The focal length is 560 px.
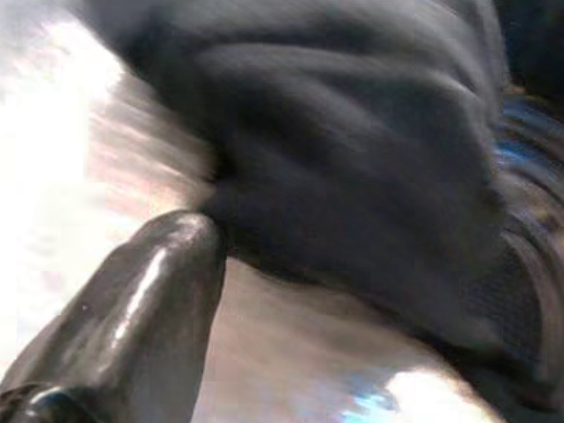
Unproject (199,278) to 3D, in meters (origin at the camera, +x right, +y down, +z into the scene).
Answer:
(-0.012, 0.010, 0.081)

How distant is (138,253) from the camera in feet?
0.244

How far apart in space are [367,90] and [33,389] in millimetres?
81

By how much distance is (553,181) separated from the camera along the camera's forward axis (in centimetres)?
66.3

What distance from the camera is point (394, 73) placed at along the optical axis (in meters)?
0.112

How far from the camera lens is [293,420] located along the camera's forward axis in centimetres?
11.3

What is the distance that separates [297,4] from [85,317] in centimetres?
8.1

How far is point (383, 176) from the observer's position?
0.106 meters

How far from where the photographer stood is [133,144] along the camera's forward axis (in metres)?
0.145

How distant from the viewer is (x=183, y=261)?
0.252 ft

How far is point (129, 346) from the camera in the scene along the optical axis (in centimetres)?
6.1

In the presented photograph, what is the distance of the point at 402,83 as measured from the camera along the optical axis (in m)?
0.111

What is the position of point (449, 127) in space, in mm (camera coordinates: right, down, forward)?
(34, -17, 111)

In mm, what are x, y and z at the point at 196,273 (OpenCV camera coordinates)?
(-12, 9, 81)
